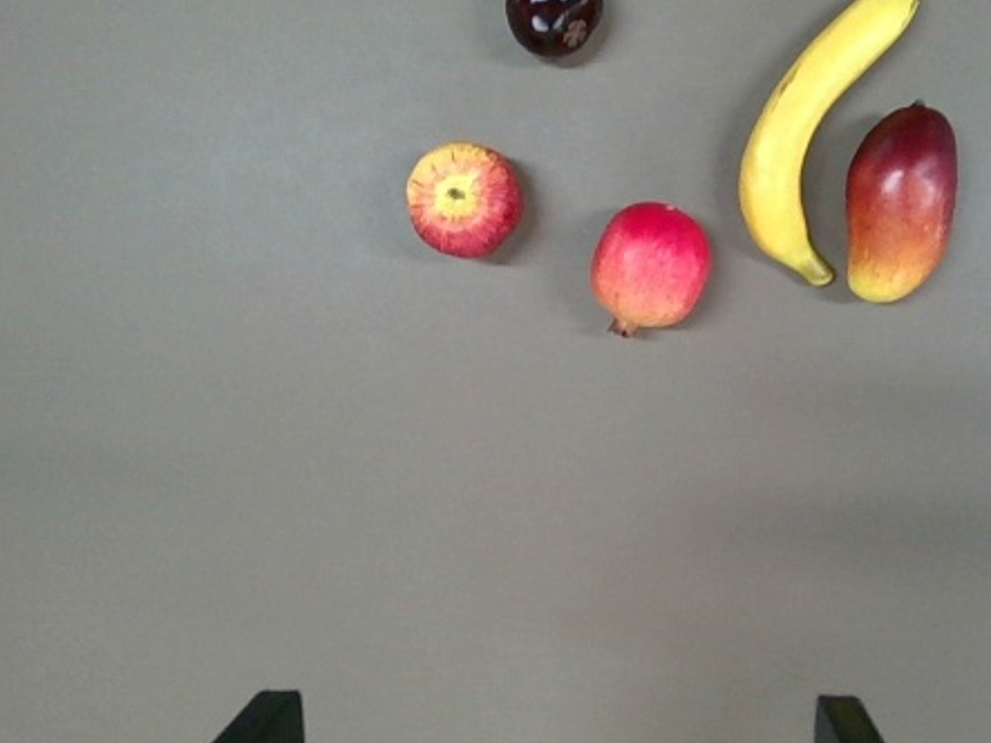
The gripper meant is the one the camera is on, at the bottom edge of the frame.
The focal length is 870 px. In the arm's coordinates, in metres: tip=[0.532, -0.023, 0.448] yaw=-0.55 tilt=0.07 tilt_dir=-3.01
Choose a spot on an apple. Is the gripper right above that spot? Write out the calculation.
Apple: pixel (464, 191)
Going straight down, the gripper lands at: (634, 415)
Offset right in the image: about -0.101 m
Offset up in the image: about 0.149 m
Image right, in the arm's axes = (cos(yaw), sin(yaw)) = (cos(-0.55), sin(-0.55)) = (0.853, -0.523)
Image up, in the arm's axes = (-sin(yaw), cos(yaw)) = (0.523, 0.853)
Move = offset right * image right + offset up * image up = -0.101 * (0.853, -0.523) + 0.149 * (0.523, 0.853) = (-0.008, 0.180) m
Goal = tip + move = (0.532, -0.023) + (-0.008, 0.180) = (0.524, 0.157) m
Length of the move = sqrt((-0.008)^2 + 0.180^2) = 0.180 m
Lined up (within 0.02 m)? 0.180 >= 0.02, so no
